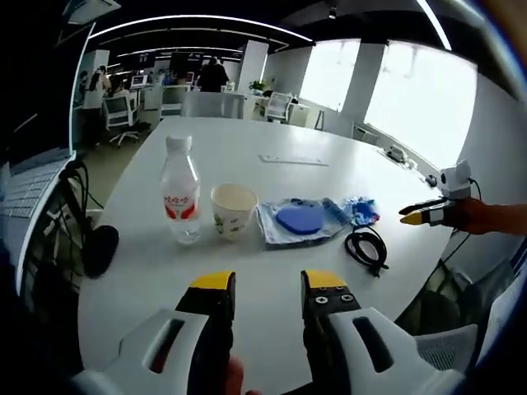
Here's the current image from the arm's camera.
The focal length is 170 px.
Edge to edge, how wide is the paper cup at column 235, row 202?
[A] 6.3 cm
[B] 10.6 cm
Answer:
A
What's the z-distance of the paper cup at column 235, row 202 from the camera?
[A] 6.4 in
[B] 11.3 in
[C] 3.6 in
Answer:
B
